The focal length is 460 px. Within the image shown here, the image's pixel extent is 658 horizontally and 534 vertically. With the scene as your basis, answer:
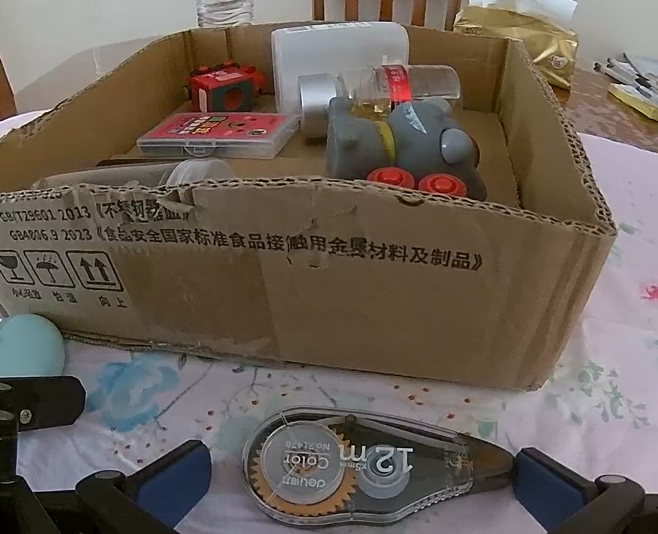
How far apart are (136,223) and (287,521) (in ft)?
0.330

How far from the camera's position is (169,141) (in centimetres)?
25.8

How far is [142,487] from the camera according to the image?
3.48 inches

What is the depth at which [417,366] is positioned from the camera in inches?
6.02

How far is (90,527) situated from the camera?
0.238 feet

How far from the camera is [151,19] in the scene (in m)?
1.199

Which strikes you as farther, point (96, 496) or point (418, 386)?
point (418, 386)

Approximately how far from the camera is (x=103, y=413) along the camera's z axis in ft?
0.520

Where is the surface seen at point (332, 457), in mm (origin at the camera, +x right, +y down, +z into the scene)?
(1, 58, 134)

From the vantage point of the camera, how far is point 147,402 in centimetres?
16.2

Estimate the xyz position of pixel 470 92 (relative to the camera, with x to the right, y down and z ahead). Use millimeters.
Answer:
(100, -132, 317)

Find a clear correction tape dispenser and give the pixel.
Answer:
(364, 472)

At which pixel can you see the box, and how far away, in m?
(279,287), 0.140 m

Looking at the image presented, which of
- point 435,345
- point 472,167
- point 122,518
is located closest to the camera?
point 122,518

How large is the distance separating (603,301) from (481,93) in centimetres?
19.0

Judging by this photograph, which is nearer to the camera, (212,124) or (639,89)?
(212,124)

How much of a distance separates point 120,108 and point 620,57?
1313 mm

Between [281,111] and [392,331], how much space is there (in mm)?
200

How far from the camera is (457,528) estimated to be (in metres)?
0.123
